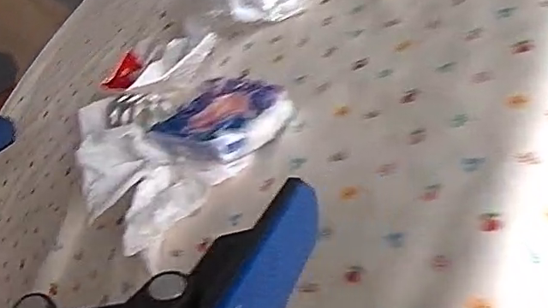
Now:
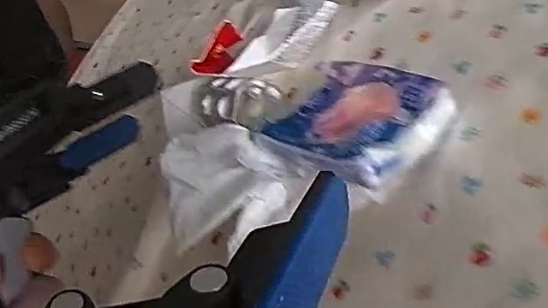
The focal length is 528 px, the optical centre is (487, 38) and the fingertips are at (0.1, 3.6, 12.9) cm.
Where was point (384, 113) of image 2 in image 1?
[239, 112]
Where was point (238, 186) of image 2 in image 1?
[135, 170]
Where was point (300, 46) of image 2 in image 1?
[187, 69]
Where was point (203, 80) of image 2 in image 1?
[112, 98]
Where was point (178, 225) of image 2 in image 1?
[90, 205]
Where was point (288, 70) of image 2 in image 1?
[180, 89]
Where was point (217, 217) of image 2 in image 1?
[118, 194]
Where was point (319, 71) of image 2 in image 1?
[198, 87]
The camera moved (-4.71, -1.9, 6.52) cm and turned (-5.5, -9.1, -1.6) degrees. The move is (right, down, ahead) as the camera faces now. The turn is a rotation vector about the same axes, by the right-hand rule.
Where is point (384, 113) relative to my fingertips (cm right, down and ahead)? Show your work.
Match in image 1: (239, 112)
Lens distortion: too large to triangulate
Estimated depth ≈ 20.1 cm
Right of the camera = (x - centre x) · depth / focal length = (384 - 487) · 20.1 / 528 = -3.9 cm
Down from the camera = (y - centre y) · depth / focal length = (113 - 38) · 20.1 / 528 = 2.9 cm
Offset = (right, down, depth) - fingertips = (-3.9, 2.9, 20.1) - (0.1, 3.6, 12.9) = (-4.0, -0.7, 7.2) cm
If I closed now, would that point be between the fingertips? no
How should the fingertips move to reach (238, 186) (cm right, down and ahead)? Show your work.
Match in image 1: (135, 170)
Lens distortion: too large to triangulate
Estimated depth ≈ 19.7 cm
Right of the camera ≈ -10.4 cm
Down from the camera ≈ 6.2 cm
Offset = (right, down, depth) - fingertips = (-10.4, 6.2, 19.7) - (0.1, 3.6, 12.9) = (-10.5, 2.6, 6.8) cm
If I closed now, would that point be between the fingertips? no
